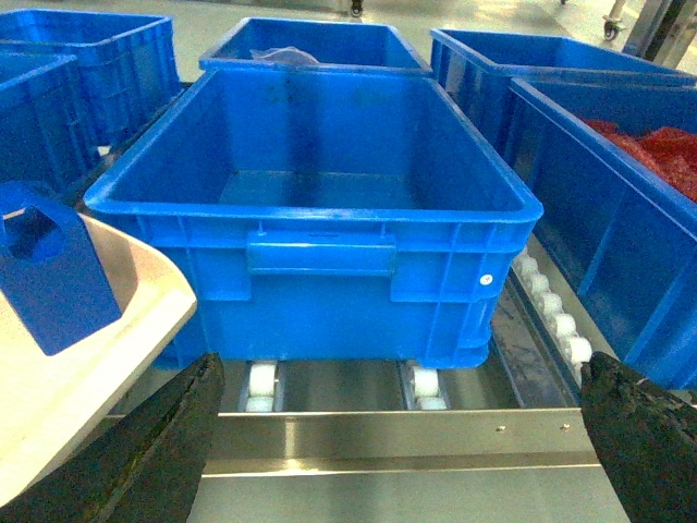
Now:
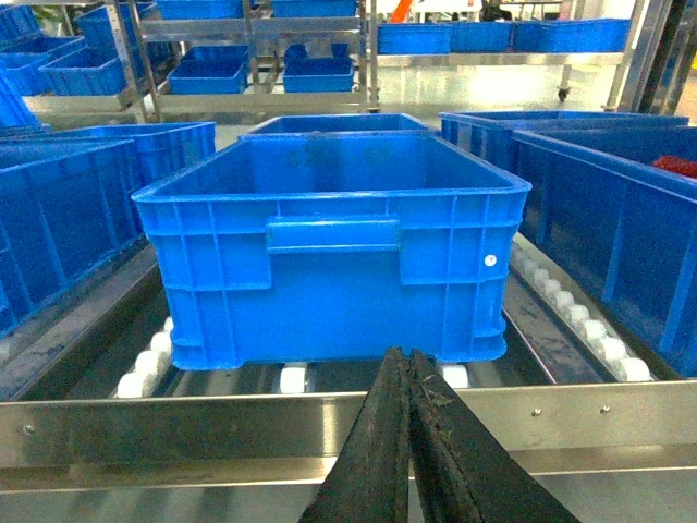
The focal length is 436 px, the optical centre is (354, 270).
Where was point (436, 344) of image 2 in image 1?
[419, 352]
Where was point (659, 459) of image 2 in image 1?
hidden
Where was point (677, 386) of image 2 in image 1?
hidden
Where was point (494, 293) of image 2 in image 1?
[485, 309]
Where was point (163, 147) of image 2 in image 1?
[110, 60]
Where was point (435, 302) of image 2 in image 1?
[422, 316]
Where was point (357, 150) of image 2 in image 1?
[340, 90]
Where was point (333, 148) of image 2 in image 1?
[316, 85]
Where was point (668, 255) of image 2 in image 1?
[656, 275]
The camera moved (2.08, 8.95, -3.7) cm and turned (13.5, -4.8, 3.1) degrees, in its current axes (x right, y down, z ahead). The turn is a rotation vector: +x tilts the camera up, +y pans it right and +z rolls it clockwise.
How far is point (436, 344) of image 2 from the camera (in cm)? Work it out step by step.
Same point in image 1: (419, 352)
Lens distortion: small
With the camera's turn undone = (419, 352) rotated by (-13.5, 4.8, -3.1) degrees = (471, 463)
Disparity in y = 463 - 344 = 119 px
Pixels from centre = 463 - 270 = 193 px
Depth = (focal length × move down - pixels from centre × move ahead) / disparity = (436 × 8.95 - 193 × (-3.7)) / 119 = (3902.2 - (-714.1)) / 119 = 4616.3 / 119 = 38.8 cm
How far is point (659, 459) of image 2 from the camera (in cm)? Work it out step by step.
Same point in image 1: hidden, so can't triangulate
Estimated depth ≈ 38.7 cm
